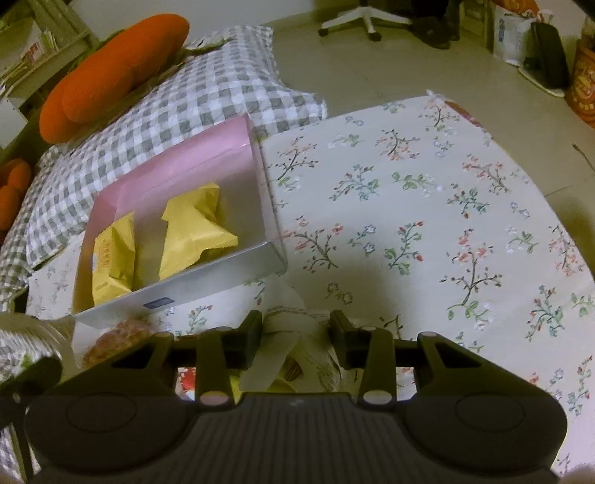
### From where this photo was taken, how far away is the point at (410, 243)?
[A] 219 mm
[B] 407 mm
A

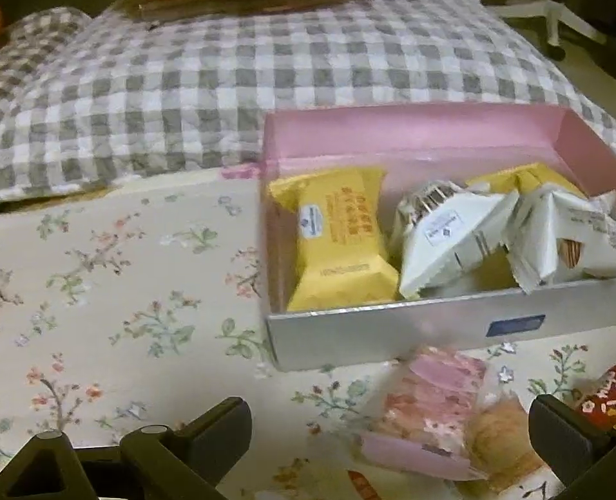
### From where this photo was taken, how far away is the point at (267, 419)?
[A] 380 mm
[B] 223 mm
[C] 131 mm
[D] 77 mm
B

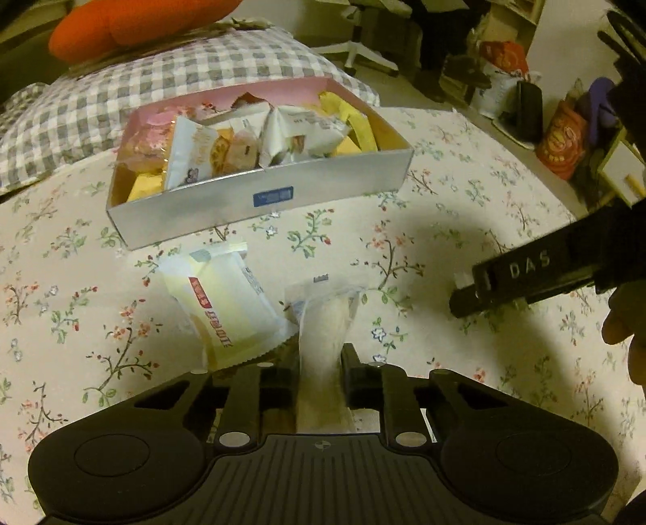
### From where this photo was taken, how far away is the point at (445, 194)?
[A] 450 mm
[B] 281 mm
B

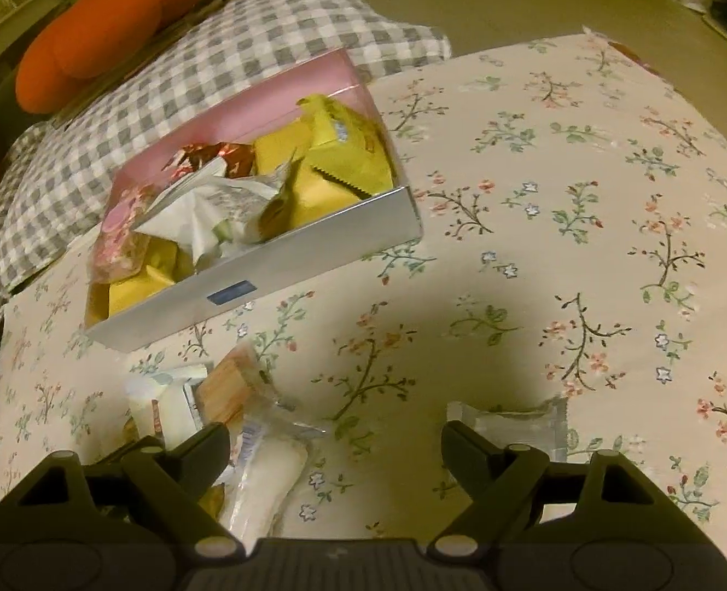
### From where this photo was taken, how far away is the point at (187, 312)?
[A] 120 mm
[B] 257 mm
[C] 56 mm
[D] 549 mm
B

